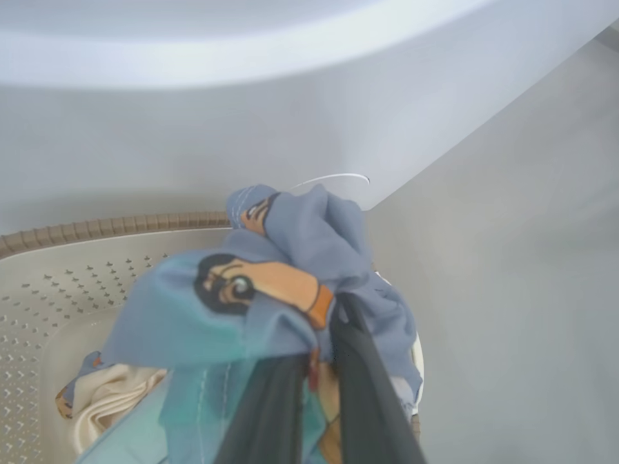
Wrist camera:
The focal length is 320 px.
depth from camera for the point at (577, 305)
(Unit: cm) Looks like 58 cm.
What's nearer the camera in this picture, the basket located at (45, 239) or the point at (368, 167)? The basket located at (45, 239) is nearer the lens.
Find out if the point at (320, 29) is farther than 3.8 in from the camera yes
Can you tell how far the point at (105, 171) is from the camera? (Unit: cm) 20 cm from the camera.
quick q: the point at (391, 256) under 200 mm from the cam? no
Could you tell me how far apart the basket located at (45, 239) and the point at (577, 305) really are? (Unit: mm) It's about 798 mm.
